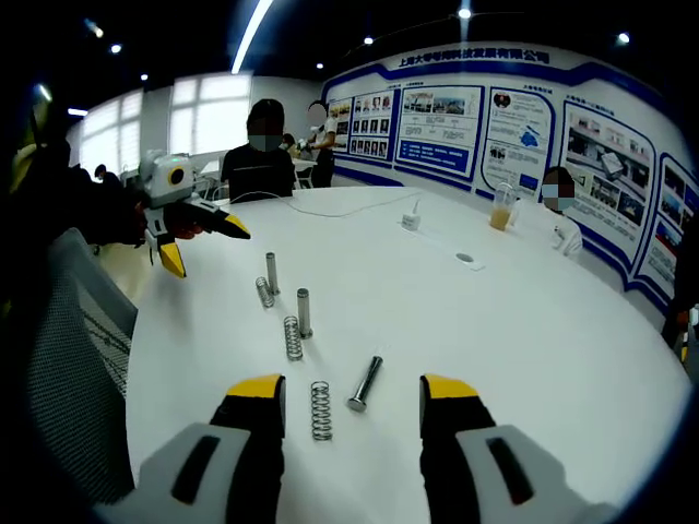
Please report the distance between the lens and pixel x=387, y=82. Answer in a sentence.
Seen from the camera, pixel x=387, y=82 lies at a depth of 243.4 cm.
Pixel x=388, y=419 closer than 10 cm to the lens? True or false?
false
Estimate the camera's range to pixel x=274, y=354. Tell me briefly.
The camera depth at pixel x=274, y=354 is 21.2 cm.
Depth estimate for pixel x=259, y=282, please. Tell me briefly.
Measured from the camera, pixel x=259, y=282 is 30.0 cm away.
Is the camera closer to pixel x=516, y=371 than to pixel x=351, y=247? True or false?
true
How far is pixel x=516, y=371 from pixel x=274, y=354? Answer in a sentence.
The direct distance between pixel x=516, y=371 and pixel x=274, y=354 works out to 27.4 cm.
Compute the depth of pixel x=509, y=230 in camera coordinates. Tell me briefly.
Measured from the camera, pixel x=509, y=230 is 73.2 cm away.
